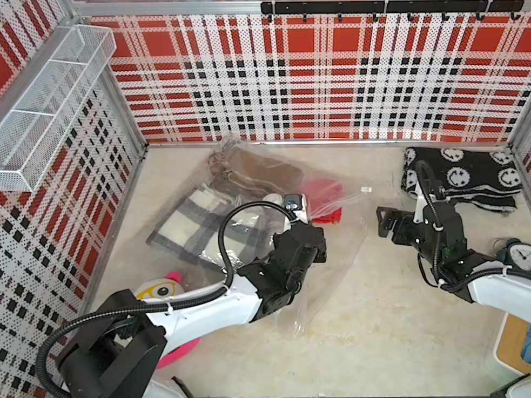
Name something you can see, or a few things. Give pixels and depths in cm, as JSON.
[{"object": "brown plaid scarf", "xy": [232, 167], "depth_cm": 109.8}, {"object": "white wire mesh basket", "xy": [12, 159], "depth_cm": 69.3}]
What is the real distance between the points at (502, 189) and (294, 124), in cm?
62.5
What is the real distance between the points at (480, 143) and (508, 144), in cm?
8.8
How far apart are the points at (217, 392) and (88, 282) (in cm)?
45.7
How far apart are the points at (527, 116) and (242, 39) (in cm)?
84.4
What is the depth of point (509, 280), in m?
0.583
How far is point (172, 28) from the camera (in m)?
0.976
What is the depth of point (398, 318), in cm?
89.4
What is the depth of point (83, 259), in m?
0.976
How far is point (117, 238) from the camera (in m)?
1.027
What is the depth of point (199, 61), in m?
1.053
